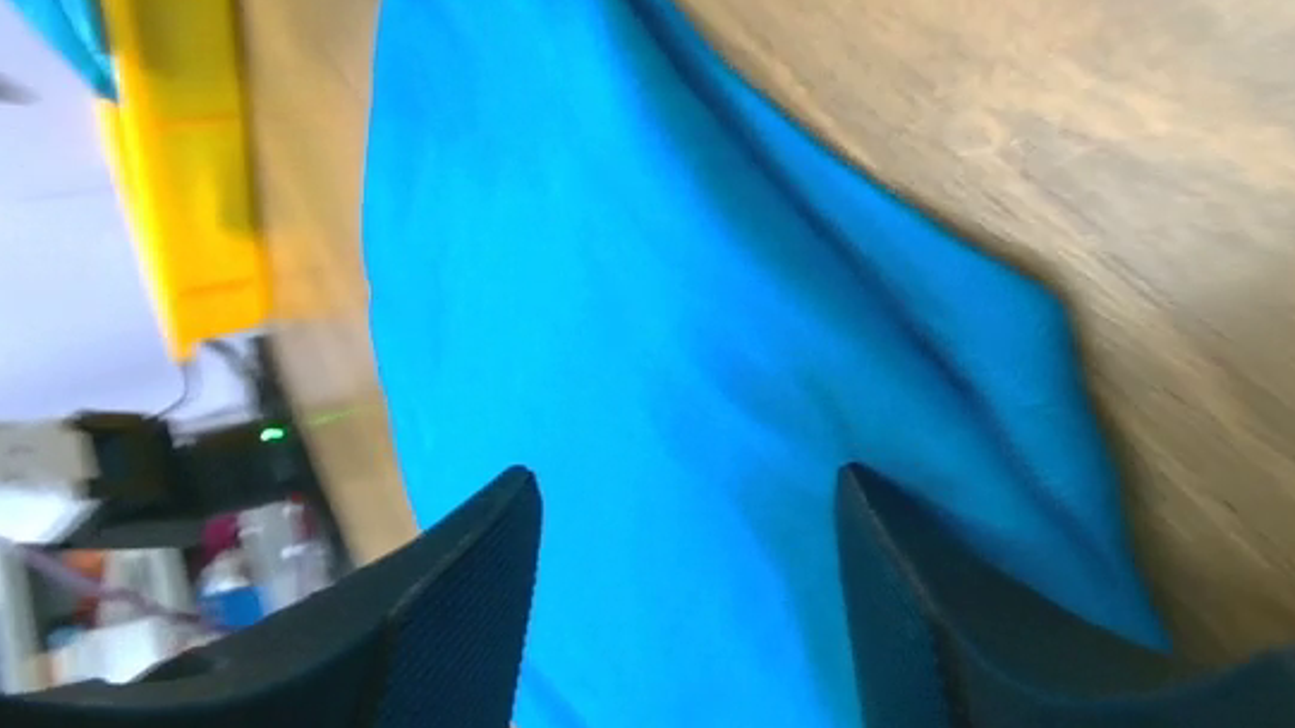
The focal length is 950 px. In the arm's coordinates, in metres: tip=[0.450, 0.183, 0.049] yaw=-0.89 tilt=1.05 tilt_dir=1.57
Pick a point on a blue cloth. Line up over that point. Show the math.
Blue cloth: at (647, 298)
Where the gripper would land: (772, 459)
Offset right in the image ≈ -0.034 m
Offset up in the image ≈ 0.021 m
Image right, in the arm's axes = (cos(yaw), sin(yaw)) = (cos(-0.89), sin(-0.89)) = (0.629, -0.777)
Image up, in the arm's axes = (-sin(yaw), cos(yaw)) = (0.777, 0.629)
Move = offset right × image right + offset up × image up = -0.034 × (0.629, -0.777) + 0.021 × (0.777, 0.629) = (-0.005, 0.040) m
New position = tip + move = (0.450, 0.183) + (-0.005, 0.040) = (0.445, 0.223) m
Distance to move = √((-0.005)² + 0.040²) = 0.040 m
Lined up before the move (within 0.02 m)? 0.040 ≥ 0.02, so no
